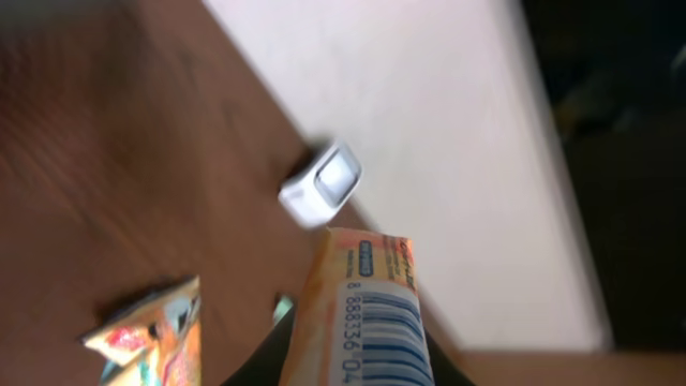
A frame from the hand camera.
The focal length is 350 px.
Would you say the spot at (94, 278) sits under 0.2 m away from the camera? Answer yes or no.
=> No
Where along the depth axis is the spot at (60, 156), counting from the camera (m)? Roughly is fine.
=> 0.33 m
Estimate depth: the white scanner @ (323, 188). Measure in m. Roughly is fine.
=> 0.54 m
